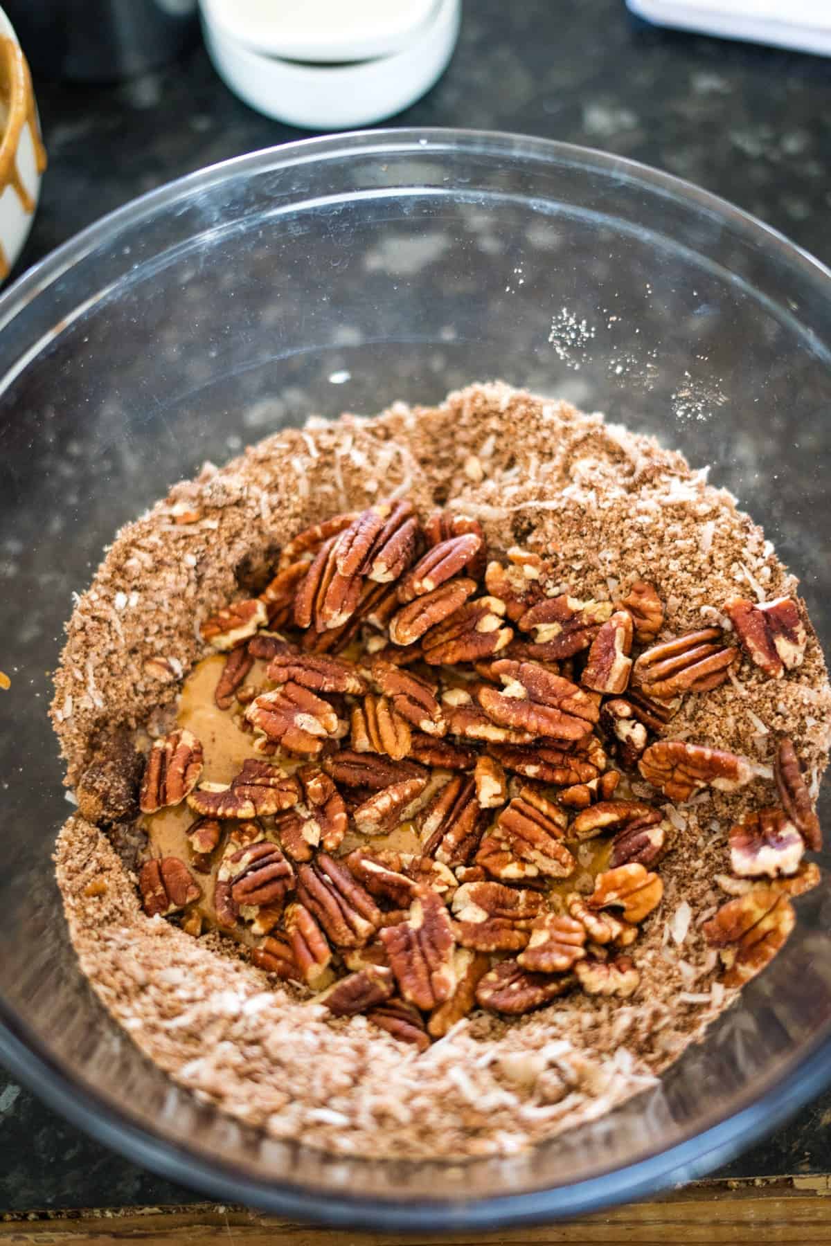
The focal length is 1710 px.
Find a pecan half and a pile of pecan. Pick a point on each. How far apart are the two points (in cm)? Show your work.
Pecan half: at (422, 952), depth ≈ 40.3 cm
Pile of pecan: at (469, 775), depth ≈ 43.5 cm
Difference in the image plane ≈ 4.0 cm
Depth difference = 43.5 − 40.3 = 3.2 cm
Distance = √(difference in the image plane² + depth difference²) = √(4.0² + 3.2²) = 5.1 cm
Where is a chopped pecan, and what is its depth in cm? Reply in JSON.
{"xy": [693, 769], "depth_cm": 41.4}
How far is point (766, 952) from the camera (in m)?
0.390
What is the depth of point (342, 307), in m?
0.475
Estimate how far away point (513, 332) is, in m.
0.477
